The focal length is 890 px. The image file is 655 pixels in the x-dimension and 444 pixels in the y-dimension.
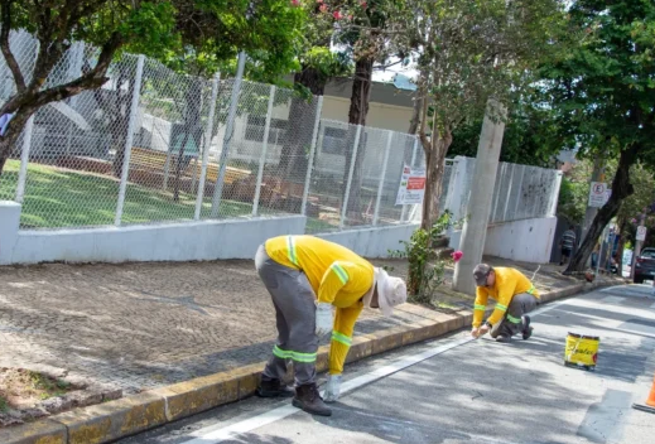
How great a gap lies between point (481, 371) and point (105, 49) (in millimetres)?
5202

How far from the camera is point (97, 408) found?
5413mm

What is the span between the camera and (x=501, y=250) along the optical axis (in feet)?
85.4

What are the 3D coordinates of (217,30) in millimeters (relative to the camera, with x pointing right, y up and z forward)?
(-830, 1446, 6750)

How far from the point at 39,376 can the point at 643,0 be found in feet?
60.3

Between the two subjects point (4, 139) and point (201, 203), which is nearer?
point (4, 139)

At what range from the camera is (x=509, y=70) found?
1263cm

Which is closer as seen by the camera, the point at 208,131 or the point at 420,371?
the point at 420,371

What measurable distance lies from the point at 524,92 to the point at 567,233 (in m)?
26.8

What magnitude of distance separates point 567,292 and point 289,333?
1512 cm

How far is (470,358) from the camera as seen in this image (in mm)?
9789

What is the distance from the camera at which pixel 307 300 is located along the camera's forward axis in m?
6.36

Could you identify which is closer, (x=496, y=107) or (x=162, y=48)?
(x=162, y=48)

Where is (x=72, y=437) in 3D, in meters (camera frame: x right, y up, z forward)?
(-1.45, -1.23, 5.06)

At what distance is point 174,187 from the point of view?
457 inches

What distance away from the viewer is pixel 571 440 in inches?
264

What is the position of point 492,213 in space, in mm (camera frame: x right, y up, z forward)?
(4473, 222, 23943)

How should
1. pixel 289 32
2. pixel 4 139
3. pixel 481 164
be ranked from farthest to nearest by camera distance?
pixel 481 164, pixel 289 32, pixel 4 139

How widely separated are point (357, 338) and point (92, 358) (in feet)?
11.1

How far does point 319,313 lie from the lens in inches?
248

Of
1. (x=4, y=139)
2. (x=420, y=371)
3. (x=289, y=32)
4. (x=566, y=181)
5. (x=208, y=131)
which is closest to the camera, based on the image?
(x=4, y=139)

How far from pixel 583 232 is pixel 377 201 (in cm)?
1091

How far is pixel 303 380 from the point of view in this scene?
650 centimetres
